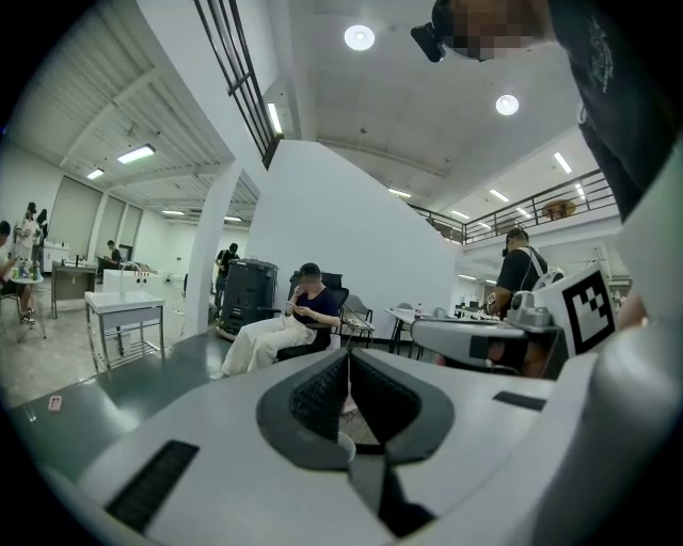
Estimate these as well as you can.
**Which would the camera see as farther away: the point at column 233, row 288 or the point at column 432, row 180?**
point at column 432, row 180

**Checking: how far is the point at column 415, row 230 from my camera right now, in metres? Leave out the unit.**
2.87

**Quick one: depth of the point at column 448, row 266, in metres? Leave out the unit.**
2.99

